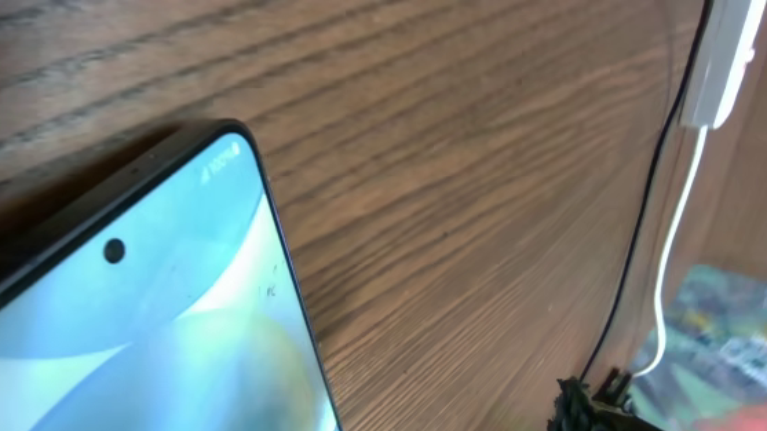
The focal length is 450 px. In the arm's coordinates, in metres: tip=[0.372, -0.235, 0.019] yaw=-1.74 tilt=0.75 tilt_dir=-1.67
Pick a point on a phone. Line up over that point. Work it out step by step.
Phone: pixel (120, 379)
Where the gripper would land: (283, 360)
Error right in the image ≈ -0.037 m
Error up in the image ≈ 0.017 m (measured in the arm's xy plane; from this camera angle, the point appears below the landing spot)
Image right, in the arm's axes = (cos(yaw), sin(yaw)) = (cos(-1.74), sin(-1.74)) = (-0.168, -0.986)
Image up, in the arm's axes = (-sin(yaw), cos(yaw)) = (0.986, -0.168)
Move = error right * image right + error up * image up = -0.037 * (-0.168, -0.986) + 0.017 * (0.986, -0.168) = (0.023, 0.034) m
Target = tip + move = (0.372, -0.235) + (0.023, 0.034) = (0.395, -0.201) m
Length of the move = sqrt(0.023^2 + 0.034^2) = 0.041 m
Lined up to begin with (within 0.02 m)? 0.041 >= 0.02, so no
